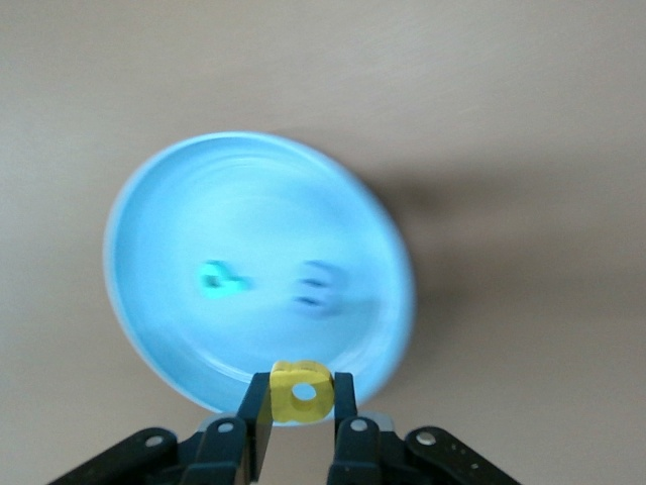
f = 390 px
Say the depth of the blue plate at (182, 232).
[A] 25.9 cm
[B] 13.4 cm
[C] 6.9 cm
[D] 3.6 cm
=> A
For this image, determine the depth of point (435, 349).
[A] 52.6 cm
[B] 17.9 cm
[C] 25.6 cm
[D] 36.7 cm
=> C
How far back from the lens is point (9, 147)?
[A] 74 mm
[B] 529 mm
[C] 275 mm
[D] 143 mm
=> C
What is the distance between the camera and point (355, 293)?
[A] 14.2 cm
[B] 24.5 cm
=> B
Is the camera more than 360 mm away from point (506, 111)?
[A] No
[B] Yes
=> A
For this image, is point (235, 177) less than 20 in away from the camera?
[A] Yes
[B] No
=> A
